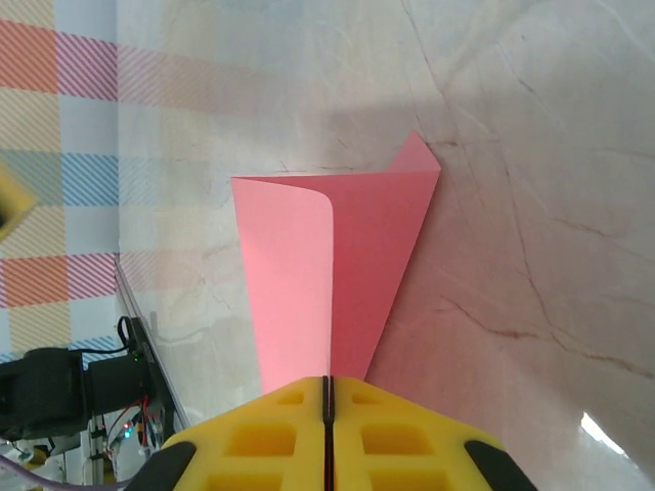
which nearer pixel [100, 315] or pixel [265, 58] = pixel [265, 58]
nearer the camera, pixel [521, 73] or pixel [306, 74] = pixel [521, 73]
line length pixel [82, 61] to pixel [306, 74] (centimeters) = 60.3
pixel [257, 172] z distance from camera (centimeters) = 21.9
pixel [82, 61] vs pixel [428, 332] nearer camera = pixel [428, 332]
3D dist pixel [265, 58] to pixel [257, 172] (centimeters) = 5.8
